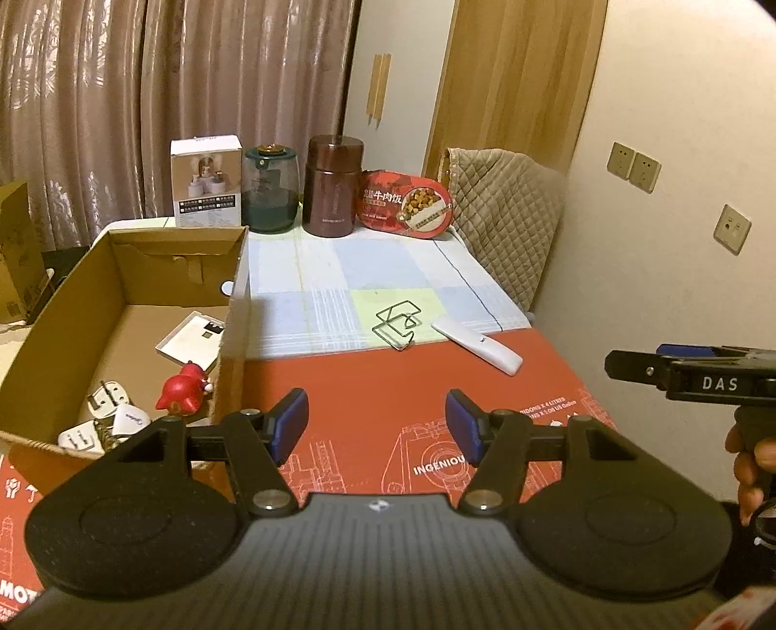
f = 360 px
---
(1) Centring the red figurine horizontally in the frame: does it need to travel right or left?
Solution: Right
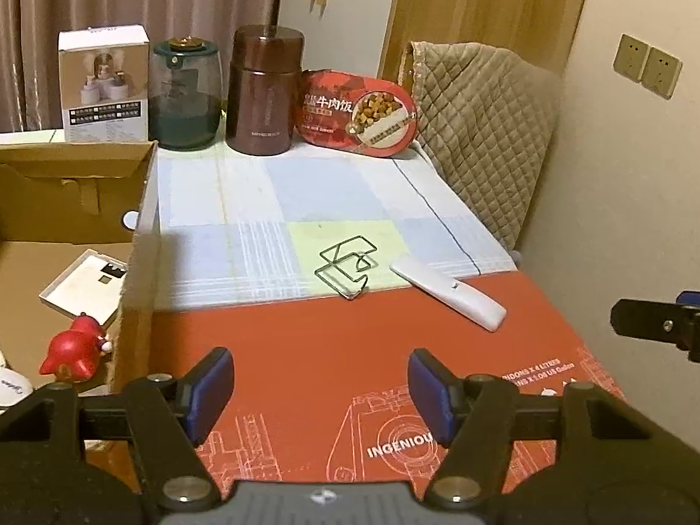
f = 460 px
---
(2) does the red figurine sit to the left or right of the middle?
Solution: Left
